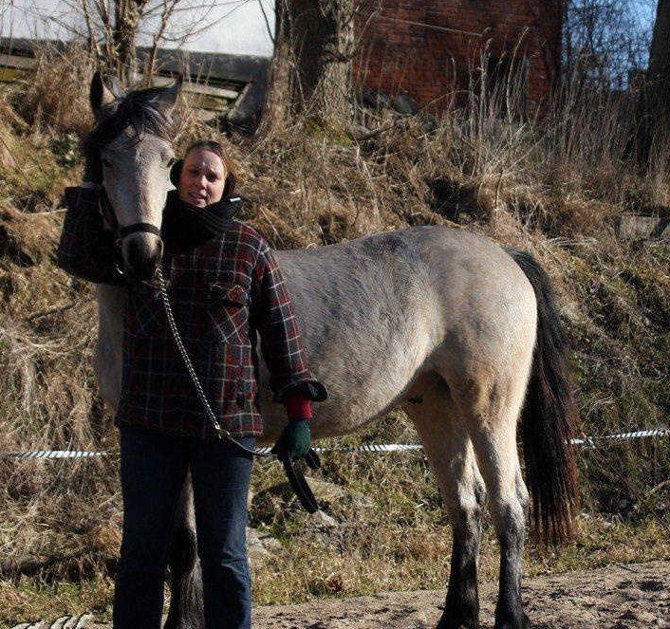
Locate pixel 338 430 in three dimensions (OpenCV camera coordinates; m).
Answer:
(0.02, 0.58, 4.49)

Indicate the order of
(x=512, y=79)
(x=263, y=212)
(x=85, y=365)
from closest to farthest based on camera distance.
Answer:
1. (x=85, y=365)
2. (x=263, y=212)
3. (x=512, y=79)

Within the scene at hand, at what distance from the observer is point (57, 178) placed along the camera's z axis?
315 inches

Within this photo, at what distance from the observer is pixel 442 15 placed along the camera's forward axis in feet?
55.6

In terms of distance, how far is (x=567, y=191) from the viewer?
10415mm

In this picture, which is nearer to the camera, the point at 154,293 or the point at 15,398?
the point at 154,293

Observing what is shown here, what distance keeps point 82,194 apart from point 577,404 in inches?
223

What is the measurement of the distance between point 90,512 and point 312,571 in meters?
1.50

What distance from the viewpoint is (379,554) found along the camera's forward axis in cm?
610

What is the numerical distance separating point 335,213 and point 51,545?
432 centimetres

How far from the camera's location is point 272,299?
3428mm

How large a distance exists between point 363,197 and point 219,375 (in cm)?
626

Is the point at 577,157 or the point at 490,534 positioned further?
the point at 577,157

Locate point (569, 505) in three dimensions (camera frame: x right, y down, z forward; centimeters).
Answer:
(129, 105, 492)

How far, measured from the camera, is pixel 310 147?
9407 millimetres

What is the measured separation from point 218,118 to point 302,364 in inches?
270

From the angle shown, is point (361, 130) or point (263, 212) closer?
point (263, 212)

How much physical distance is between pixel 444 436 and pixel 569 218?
5925 mm

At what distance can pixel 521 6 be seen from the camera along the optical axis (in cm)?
1734

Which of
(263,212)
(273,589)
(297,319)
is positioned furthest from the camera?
(263,212)

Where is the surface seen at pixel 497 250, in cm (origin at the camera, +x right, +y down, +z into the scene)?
(89, -35, 489)

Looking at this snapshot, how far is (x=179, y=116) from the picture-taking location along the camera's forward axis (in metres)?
8.73

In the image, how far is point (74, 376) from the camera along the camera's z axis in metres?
6.42
